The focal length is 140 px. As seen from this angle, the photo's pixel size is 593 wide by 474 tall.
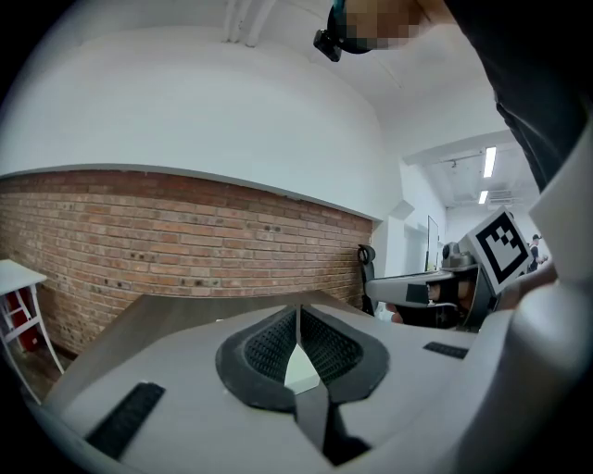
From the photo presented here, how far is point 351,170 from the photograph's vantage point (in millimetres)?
1079

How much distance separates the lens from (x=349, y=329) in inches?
2.69

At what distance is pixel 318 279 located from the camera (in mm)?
1074

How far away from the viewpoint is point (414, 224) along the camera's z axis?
5.923ft

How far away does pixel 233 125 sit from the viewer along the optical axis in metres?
0.63

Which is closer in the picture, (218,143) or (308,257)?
(218,143)

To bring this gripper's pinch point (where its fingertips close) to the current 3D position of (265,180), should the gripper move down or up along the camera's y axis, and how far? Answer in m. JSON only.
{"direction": "up", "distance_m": 0.363}

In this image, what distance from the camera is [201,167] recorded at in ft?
1.87

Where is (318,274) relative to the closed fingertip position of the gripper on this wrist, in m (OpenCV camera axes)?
(0.149, 0.253, 0.965)

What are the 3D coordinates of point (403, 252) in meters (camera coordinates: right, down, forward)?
(1.476, 0.232, 1.688)

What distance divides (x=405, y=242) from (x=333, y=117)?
1830mm

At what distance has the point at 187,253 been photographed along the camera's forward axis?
650mm

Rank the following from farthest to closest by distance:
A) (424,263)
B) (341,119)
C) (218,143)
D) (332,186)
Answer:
(424,263)
(341,119)
(332,186)
(218,143)

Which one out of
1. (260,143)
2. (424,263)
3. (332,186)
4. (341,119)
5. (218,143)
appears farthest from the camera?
(424,263)

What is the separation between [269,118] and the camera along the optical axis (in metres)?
0.73

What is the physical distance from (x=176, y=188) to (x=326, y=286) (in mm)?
1253

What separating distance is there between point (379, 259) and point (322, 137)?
125.0 cm

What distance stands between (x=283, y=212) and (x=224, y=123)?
0.66m

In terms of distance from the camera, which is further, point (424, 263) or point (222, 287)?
point (424, 263)

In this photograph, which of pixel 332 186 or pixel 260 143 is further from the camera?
pixel 332 186

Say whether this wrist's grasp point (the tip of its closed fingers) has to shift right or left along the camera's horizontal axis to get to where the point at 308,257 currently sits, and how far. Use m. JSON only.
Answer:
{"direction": "right", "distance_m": 0.065}

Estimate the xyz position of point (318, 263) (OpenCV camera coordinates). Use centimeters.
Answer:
(15.6, 21.7, 107.7)

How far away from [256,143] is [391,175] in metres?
1.38

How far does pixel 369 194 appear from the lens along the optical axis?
119.1cm

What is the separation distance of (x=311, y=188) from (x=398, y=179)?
3.398 ft

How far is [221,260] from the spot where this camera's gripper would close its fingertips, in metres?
0.78

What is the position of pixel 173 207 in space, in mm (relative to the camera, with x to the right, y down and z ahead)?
(-684, -154, 610)
